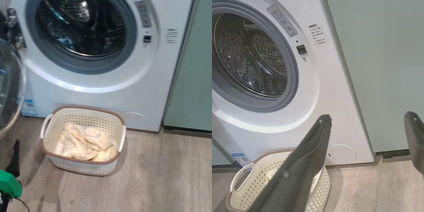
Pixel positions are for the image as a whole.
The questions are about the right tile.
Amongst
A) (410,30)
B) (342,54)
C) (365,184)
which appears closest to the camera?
(410,30)

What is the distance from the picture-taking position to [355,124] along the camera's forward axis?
56.9cm

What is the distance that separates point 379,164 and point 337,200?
0.643ft

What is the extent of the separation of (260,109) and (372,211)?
1.618 ft

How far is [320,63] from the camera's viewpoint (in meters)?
0.479

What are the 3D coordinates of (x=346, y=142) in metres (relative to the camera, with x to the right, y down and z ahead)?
(0.098, 0.127, 0.628)

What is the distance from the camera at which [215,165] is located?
0.963 m

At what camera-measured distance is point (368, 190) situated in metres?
0.608

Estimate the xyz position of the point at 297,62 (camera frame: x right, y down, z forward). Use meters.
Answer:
(-0.055, -0.121, 0.522)

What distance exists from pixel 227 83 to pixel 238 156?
33.2cm

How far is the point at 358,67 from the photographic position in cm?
45.1

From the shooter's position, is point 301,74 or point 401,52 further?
point 301,74

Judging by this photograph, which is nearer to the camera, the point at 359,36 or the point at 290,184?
the point at 290,184

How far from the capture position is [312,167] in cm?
8.2

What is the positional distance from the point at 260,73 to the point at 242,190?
1.340 ft

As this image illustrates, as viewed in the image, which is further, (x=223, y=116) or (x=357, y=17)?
(x=223, y=116)

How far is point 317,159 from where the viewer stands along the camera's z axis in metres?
0.085

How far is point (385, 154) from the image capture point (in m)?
0.635

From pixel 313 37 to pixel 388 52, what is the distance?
0.185 meters

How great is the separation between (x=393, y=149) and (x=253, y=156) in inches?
22.37

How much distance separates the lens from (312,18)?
417mm

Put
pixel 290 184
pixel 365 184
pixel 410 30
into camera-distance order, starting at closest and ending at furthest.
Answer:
pixel 290 184, pixel 410 30, pixel 365 184

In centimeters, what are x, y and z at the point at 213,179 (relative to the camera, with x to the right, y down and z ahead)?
(-50.5, 36.6, 105.7)
